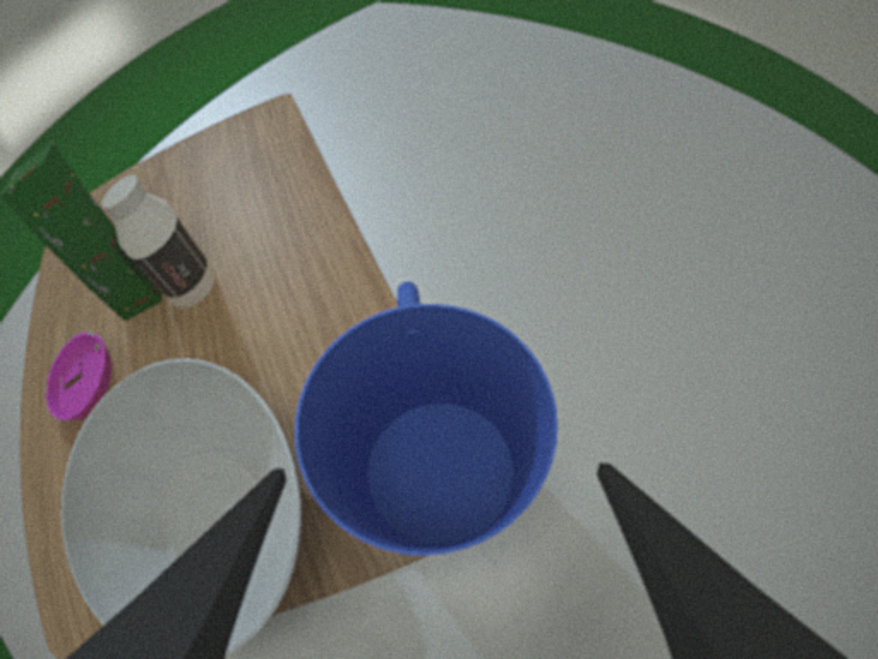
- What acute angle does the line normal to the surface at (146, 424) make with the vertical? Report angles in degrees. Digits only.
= 50
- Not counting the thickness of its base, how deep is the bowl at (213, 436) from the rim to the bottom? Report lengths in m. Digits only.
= 0.054
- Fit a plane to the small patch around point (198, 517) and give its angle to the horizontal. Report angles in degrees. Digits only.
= 0
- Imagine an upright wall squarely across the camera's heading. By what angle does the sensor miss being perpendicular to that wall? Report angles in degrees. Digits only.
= 29
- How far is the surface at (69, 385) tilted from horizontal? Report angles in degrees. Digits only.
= 1
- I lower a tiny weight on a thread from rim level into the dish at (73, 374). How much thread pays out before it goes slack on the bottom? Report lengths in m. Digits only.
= 0.011
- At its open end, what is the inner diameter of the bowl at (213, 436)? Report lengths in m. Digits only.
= 0.164
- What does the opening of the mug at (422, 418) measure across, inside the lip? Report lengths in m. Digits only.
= 0.086
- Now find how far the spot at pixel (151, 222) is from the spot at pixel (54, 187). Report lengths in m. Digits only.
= 0.077
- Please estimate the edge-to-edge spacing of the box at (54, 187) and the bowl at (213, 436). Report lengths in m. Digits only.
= 0.104
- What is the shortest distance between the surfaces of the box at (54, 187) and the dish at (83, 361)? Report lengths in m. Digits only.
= 0.024
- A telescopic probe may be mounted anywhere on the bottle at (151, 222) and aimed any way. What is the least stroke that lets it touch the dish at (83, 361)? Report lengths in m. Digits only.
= 0.070
